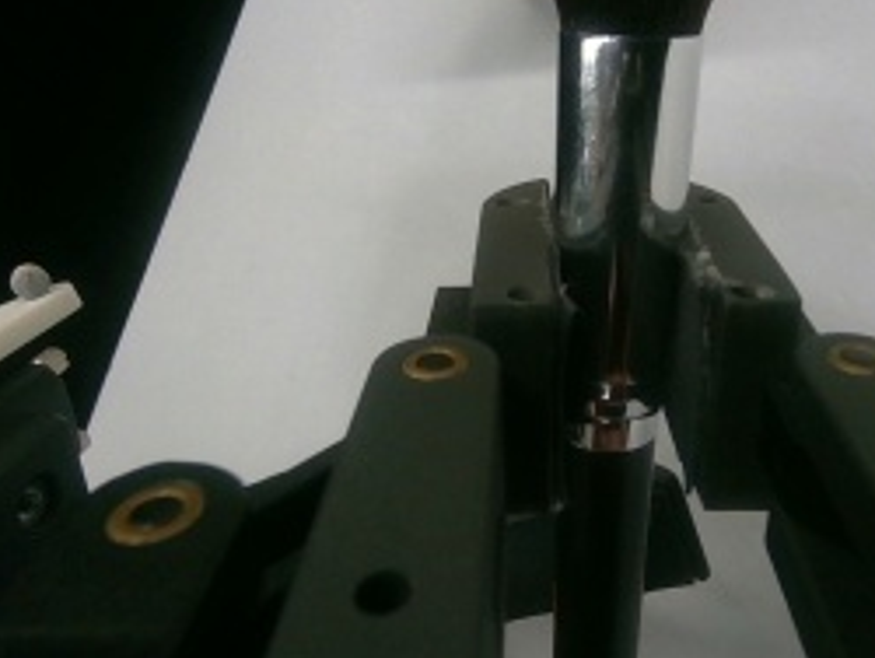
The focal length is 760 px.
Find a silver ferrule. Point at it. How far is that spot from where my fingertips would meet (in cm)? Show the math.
Where the fingertips would meet: pixel (608, 313), depth ≈ 11.2 cm
Silver ferrule: pixel (628, 75), depth ≈ 8.4 cm
Forward = object depth − fingertip depth = 8.4 − 11.2 = -2.8 cm
Right of the fingertips ≈ 0.0 cm
Down from the fingertips ≈ -2.8 cm
Total distance = √(forward² + right² + down²) = √((-2.8)² + 0.0² + (-2.8)²) = 4.0 cm
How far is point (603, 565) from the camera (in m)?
0.087
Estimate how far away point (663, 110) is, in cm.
8.5
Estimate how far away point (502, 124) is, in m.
0.267
